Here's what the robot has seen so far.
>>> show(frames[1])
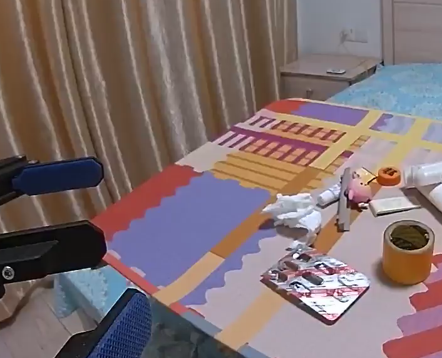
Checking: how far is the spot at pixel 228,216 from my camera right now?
0.46 metres
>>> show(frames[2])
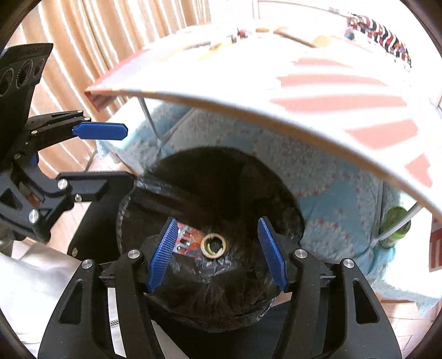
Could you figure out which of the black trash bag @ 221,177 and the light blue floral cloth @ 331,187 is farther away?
the light blue floral cloth
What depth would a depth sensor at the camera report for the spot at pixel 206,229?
0.33 metres
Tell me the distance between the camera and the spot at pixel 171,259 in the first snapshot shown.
0.42 metres
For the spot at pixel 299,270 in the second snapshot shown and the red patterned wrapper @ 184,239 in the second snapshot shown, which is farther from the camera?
the red patterned wrapper @ 184,239 in the second snapshot shown
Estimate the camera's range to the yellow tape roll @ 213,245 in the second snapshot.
0.31 metres
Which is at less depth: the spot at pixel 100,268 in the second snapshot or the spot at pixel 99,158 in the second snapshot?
the spot at pixel 100,268 in the second snapshot
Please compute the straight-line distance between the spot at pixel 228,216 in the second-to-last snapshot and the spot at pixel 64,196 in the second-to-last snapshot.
1.20 metres
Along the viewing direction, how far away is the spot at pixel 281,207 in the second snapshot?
0.18 metres
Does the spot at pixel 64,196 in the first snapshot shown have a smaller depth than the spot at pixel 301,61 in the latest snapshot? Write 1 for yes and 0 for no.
0
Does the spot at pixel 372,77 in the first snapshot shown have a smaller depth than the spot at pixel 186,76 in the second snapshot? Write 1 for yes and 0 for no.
0
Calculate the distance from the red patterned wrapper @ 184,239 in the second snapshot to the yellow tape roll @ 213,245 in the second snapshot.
0.06 metres
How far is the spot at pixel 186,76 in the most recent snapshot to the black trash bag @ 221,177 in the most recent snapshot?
0.15 metres
